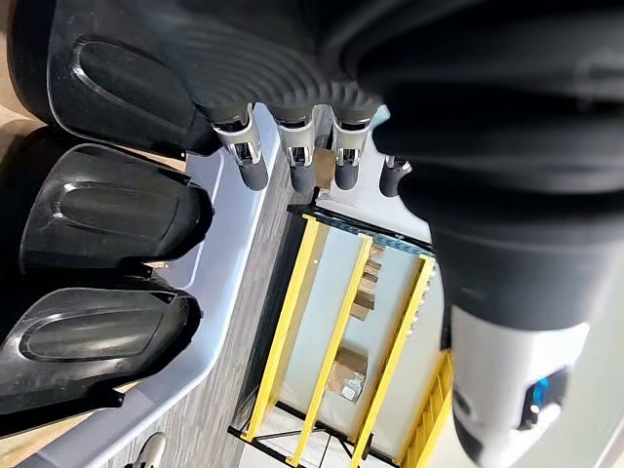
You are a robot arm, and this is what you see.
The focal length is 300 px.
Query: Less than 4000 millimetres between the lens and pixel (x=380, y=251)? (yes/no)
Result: yes
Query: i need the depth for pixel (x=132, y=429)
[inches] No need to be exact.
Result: about 15 inches
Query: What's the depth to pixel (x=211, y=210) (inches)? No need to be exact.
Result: about 19 inches
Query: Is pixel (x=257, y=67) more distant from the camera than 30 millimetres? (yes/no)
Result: yes
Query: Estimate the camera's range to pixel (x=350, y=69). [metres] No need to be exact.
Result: about 0.06 metres
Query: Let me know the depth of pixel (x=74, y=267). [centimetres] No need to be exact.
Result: about 30 centimetres
